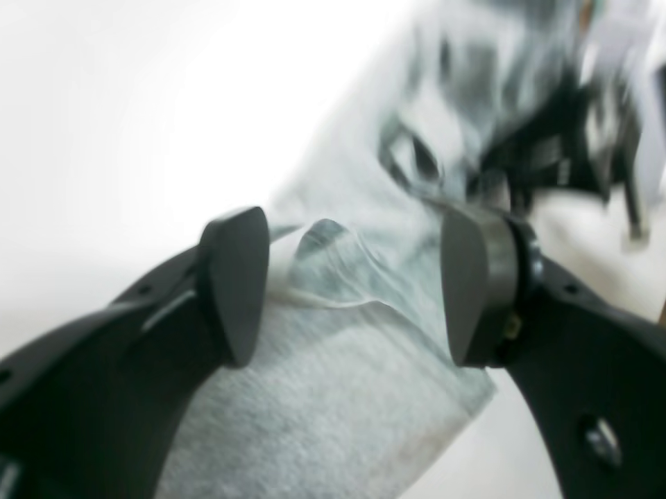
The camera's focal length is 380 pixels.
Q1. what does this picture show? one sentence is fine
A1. a close-up from a gripper's camera of its two dark fingers around a fold of grey cloth on a white surface, with a blurry black mechanical-looking object nearby.

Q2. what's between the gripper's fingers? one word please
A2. fabric

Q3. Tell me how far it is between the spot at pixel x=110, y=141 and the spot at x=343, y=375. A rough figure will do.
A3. Looks like 9 inches.

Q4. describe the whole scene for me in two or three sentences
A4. two dark gripper fingers reach in from the lower left and right over some crumpled grey cloth lying on a plain white surface. the cloth stretches from the bottom of the view up to the top right, with a fold of it between the fingers. at the upper right there's a blurry black object that looks like another gripper or piece of equipment.

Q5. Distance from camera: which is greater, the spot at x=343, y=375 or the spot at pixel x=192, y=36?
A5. The spot at pixel x=192, y=36 is the farther one.

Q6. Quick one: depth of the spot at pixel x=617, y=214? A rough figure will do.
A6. About 12 inches.

